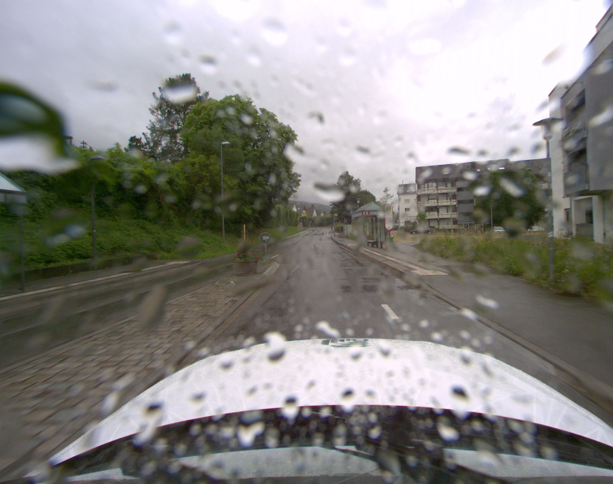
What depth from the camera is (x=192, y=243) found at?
64.7ft

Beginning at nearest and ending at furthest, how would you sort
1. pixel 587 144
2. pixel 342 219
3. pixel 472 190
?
1. pixel 587 144
2. pixel 472 190
3. pixel 342 219

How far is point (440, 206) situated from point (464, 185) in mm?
6689

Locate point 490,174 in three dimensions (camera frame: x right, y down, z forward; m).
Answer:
(35.29, -12.64, 50.72)

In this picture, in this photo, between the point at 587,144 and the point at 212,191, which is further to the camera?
the point at 212,191

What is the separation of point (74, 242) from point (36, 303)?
5722mm

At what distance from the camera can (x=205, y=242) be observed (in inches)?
809

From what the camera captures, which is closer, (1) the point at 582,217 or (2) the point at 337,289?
(2) the point at 337,289

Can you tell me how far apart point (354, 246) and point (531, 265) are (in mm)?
13652

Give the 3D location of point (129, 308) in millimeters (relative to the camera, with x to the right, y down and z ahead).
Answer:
(-3546, 1326, 6495)

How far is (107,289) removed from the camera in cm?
980

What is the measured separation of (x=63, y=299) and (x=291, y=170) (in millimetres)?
30944

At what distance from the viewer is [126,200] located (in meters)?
17.3

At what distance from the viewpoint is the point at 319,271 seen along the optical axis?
10527 millimetres

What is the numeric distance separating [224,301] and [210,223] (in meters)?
20.9

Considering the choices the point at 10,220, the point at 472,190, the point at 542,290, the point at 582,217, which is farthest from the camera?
the point at 472,190

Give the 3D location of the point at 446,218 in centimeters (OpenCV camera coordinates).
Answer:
(3086, -511, 6000)

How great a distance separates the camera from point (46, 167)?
13.2 metres

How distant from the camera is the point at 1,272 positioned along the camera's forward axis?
28.9ft

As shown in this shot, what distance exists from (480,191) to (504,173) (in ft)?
17.3

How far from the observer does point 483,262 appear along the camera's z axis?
10.3 meters

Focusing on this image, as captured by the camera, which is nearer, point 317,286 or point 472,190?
point 317,286

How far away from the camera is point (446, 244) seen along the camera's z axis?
14.1 m
